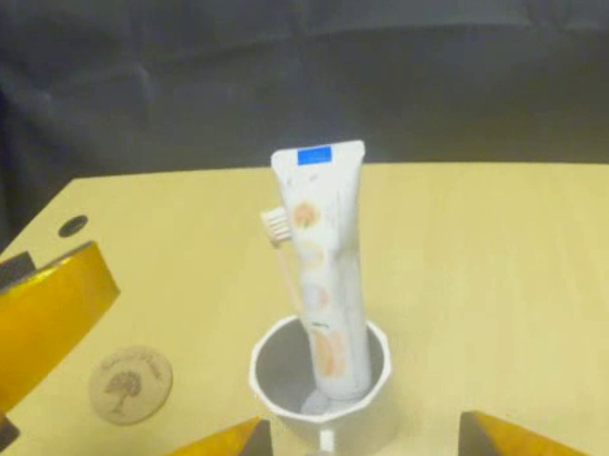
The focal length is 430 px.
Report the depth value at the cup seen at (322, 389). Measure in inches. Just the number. 8.6
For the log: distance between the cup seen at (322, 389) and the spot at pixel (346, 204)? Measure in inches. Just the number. 4.6
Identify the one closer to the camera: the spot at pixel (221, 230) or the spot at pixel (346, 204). spot at pixel (346, 204)
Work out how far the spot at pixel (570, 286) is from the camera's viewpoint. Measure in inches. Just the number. 12.4
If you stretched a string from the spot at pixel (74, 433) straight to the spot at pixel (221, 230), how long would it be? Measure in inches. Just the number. 12.4
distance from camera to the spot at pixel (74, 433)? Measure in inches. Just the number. 11.9
